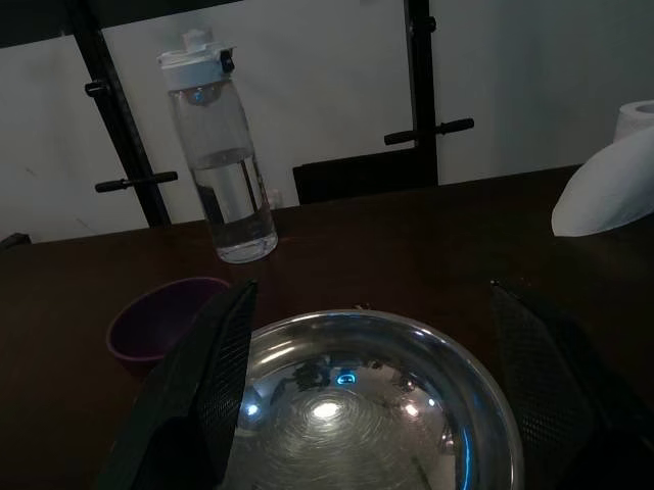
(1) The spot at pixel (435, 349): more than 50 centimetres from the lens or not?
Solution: Nope
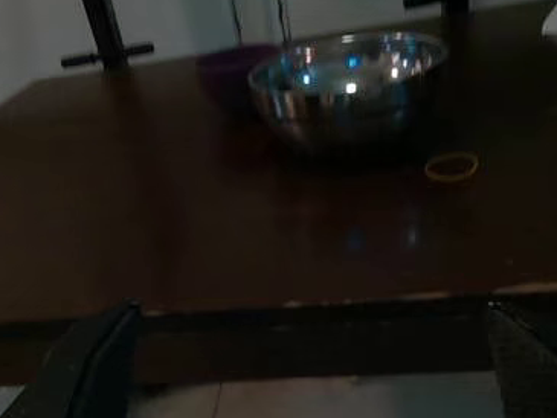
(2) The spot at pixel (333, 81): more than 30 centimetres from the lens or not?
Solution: Yep
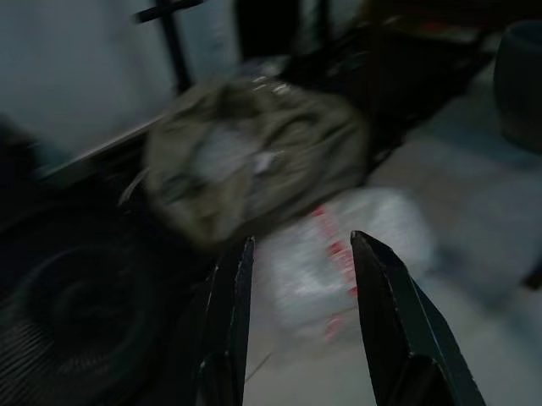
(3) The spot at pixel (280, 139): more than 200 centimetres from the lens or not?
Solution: Nope
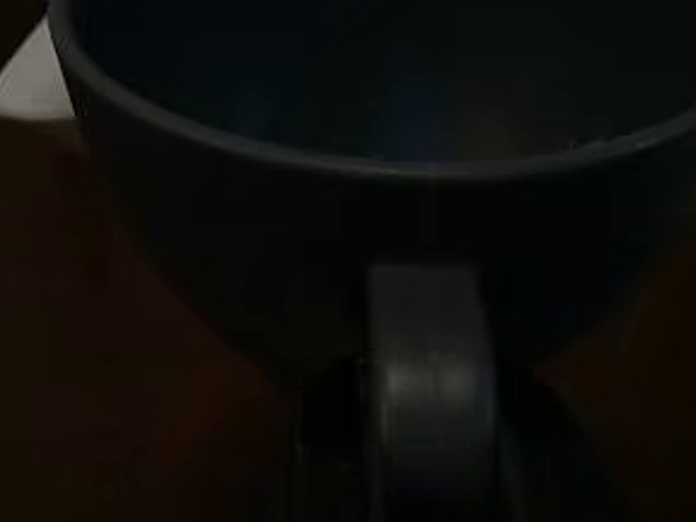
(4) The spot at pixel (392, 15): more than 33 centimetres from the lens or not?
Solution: Nope
